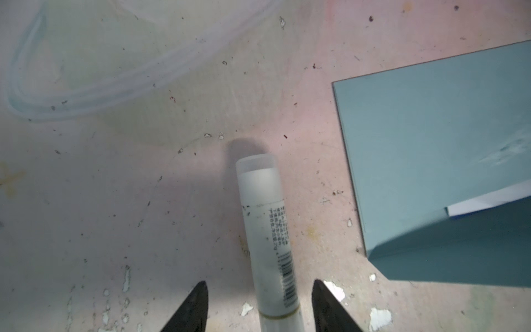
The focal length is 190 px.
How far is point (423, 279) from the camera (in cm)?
12.1
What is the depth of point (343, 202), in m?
0.124
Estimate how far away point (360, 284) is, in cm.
12.2
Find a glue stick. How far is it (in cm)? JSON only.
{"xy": [267, 230], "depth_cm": 9.9}
